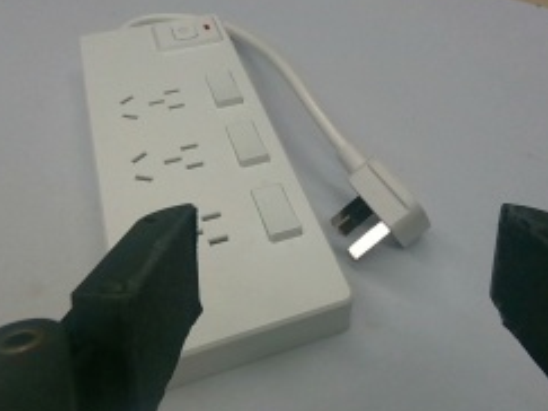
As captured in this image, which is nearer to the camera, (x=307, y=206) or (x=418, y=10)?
(x=307, y=206)

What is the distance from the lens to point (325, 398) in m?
0.18

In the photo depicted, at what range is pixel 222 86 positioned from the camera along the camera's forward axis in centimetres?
25.9

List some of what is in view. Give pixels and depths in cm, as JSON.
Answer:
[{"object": "strip", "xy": [163, 141], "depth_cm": 23.7}]

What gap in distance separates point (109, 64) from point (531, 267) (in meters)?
0.25

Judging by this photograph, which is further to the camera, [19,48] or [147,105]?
[19,48]

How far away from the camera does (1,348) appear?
0.07 metres

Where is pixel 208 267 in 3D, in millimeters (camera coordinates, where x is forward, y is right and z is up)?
(193, -25, -24)

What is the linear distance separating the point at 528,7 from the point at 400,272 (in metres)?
0.26

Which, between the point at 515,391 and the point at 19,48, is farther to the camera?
the point at 19,48

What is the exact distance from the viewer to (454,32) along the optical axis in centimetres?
33.7

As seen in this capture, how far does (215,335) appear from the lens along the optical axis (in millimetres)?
176

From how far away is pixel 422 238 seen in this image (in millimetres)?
229

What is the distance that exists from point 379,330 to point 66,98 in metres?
0.22

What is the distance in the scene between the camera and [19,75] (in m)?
0.31

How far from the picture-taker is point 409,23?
34.5cm

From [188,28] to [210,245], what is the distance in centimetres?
15.6

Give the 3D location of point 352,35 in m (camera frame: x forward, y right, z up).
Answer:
(0.337, 0.055, 0.118)
